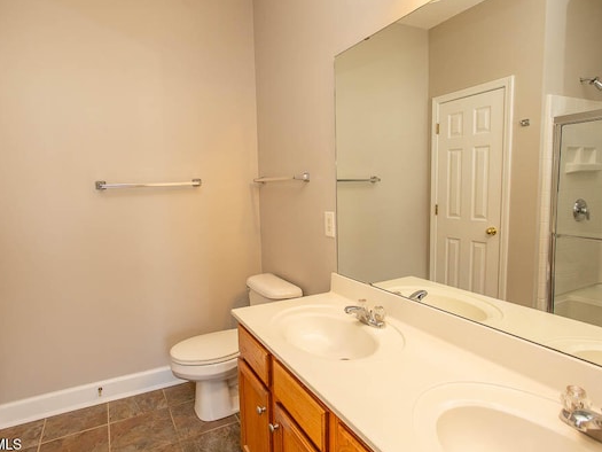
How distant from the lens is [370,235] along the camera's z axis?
5.28 ft

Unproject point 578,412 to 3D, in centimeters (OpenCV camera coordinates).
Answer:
(57, 38, 75)

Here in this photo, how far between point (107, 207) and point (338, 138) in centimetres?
150

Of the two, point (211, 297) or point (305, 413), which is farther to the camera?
point (211, 297)

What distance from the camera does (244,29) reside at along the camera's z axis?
2413mm

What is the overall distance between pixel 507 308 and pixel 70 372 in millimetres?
2389

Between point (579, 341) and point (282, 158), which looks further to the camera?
point (282, 158)

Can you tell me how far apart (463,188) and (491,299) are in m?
0.37

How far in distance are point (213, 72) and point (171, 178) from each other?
0.79 metres

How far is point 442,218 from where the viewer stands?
1270mm

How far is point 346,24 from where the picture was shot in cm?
154

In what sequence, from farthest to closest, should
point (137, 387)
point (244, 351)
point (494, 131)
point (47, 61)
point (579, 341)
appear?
point (137, 387), point (47, 61), point (244, 351), point (494, 131), point (579, 341)

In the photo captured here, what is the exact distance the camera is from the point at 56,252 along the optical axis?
6.49 feet

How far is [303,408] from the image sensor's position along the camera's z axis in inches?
40.2

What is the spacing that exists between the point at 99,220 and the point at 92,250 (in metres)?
0.19

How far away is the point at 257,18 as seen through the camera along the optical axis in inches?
93.0

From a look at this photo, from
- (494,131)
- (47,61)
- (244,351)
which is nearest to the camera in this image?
(494,131)

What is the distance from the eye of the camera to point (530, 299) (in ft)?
3.29

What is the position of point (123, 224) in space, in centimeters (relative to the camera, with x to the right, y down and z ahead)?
(-115, -1, 214)

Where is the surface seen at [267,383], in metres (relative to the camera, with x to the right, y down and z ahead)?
(-0.13, 0.58, 1.26)

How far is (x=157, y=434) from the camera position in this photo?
6.21 feet

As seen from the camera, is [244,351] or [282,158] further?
[282,158]

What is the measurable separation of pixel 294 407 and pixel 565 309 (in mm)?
808
